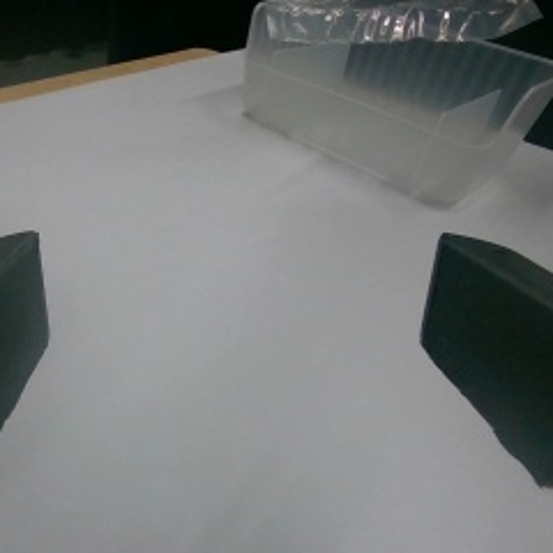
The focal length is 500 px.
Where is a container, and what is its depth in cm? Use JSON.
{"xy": [420, 109], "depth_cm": 46.9}
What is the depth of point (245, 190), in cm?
36.1
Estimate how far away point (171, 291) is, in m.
0.264
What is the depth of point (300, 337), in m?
0.250
